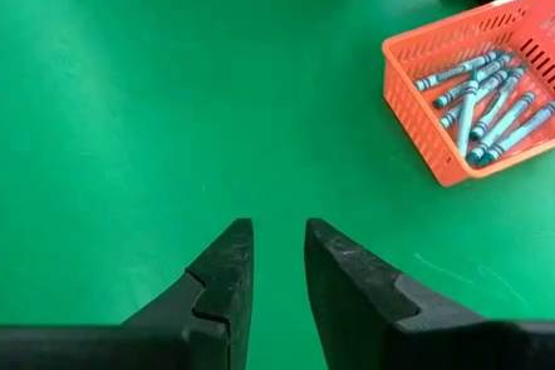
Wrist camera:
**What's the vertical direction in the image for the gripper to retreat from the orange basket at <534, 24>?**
Down

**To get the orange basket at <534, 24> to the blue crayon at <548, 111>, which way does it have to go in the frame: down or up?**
Down

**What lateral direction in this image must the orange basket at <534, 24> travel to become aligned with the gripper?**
Left

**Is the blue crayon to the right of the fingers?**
Yes

